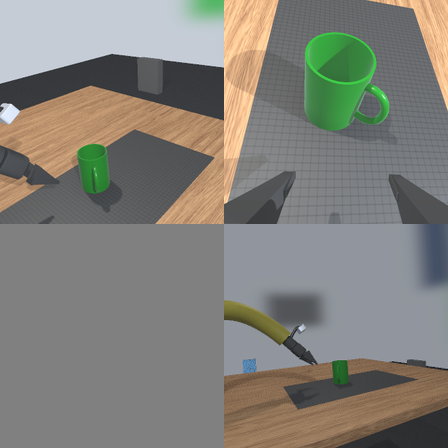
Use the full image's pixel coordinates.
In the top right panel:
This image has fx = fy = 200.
The mug: how far above or below the gripper axis, as the wrist camera sees it? Tell me briefly.
Shift 2.0 inches up to line up.
what's the side-to-side gap from the fingers to the mug
Tell me briefly.
Maybe 0.3 inches left.
